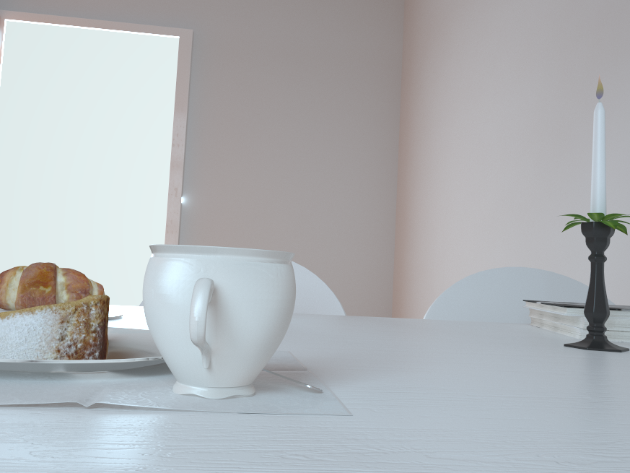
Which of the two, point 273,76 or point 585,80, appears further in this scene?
point 273,76

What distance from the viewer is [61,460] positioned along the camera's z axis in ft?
0.64

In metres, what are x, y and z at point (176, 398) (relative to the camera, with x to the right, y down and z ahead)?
(-0.06, 0.07, 0.29)

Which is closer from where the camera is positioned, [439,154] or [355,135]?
[439,154]

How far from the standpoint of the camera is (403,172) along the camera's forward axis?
3.29 metres

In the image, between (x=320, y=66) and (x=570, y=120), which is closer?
(x=570, y=120)

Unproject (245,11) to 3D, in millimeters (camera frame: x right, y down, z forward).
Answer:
(-367, -1179, 3312)

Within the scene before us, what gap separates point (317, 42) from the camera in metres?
3.37

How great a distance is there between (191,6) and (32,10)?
2.58ft

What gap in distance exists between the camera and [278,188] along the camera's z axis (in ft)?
10.8

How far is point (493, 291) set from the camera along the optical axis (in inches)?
47.5

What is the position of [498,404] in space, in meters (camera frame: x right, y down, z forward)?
(0.09, 0.09, 0.33)

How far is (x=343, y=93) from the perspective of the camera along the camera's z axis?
133 inches

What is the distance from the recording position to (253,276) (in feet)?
0.95

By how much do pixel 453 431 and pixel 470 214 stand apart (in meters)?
2.21

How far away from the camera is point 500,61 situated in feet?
7.30

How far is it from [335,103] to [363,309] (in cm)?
109

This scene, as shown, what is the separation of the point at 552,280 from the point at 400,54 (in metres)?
2.46

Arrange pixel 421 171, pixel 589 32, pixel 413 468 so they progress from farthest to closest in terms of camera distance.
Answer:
pixel 421 171 > pixel 589 32 > pixel 413 468

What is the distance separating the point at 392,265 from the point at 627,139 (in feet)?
6.28

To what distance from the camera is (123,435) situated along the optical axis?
23cm

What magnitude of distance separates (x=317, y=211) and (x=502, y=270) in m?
2.13

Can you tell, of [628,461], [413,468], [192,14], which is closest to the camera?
[413,468]
